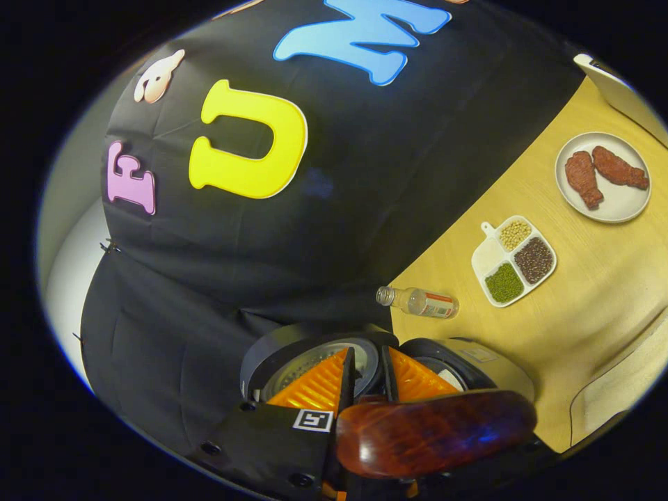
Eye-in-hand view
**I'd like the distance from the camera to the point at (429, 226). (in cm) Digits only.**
60.7

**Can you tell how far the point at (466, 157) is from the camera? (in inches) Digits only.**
17.2

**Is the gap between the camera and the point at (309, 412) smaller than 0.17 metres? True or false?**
true

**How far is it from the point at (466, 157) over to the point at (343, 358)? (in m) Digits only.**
0.559

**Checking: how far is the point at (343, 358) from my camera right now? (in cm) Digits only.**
13.4

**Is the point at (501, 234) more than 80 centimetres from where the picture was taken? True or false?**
false

